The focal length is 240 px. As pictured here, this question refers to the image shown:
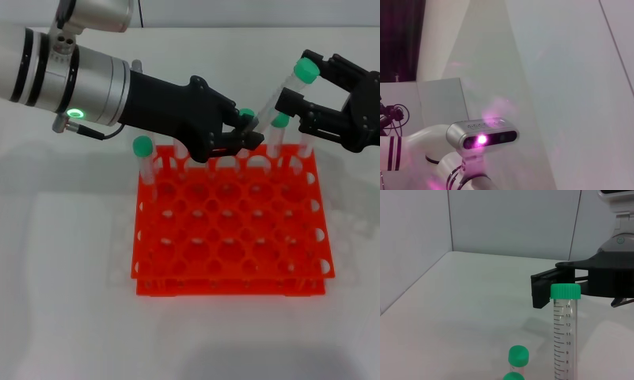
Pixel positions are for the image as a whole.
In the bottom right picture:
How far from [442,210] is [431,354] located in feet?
1.446

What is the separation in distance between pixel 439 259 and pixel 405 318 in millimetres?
285

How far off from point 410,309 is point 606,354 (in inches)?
15.03

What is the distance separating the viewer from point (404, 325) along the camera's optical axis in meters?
0.456

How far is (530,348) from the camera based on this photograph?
1.370 feet

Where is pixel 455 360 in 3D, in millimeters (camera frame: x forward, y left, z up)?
(387, 77, -119)

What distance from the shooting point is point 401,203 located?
492mm

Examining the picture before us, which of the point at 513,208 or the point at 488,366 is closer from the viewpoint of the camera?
the point at 488,366

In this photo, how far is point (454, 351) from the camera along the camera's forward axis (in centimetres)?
40.4

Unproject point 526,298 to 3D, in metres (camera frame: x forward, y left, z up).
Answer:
(0.559, -0.051, -0.028)

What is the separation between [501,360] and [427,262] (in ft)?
1.206

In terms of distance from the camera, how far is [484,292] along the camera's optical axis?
573mm

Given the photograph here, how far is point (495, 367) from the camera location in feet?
1.238

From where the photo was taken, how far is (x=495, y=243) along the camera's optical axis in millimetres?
769

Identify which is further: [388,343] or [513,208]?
[513,208]

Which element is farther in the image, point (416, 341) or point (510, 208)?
point (510, 208)

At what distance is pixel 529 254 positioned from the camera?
30.45 inches
